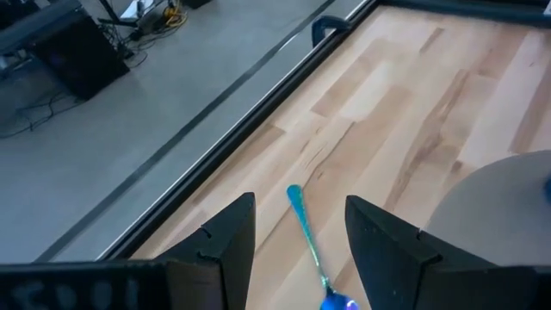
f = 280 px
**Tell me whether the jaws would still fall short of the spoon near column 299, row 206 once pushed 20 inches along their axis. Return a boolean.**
false

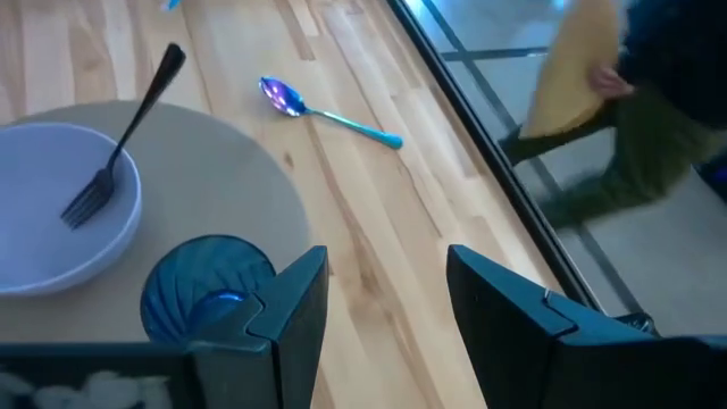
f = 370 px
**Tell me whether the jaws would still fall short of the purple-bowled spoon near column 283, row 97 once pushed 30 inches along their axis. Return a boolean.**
false

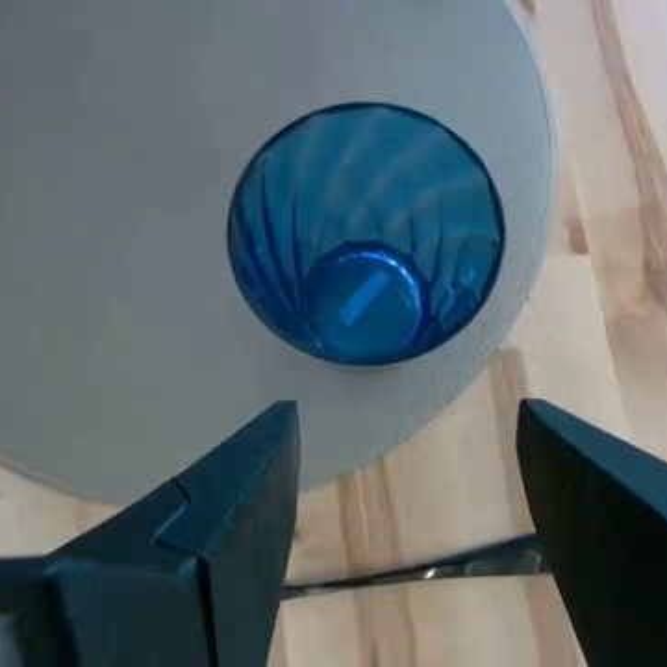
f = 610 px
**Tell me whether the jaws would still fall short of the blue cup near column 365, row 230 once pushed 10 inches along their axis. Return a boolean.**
false

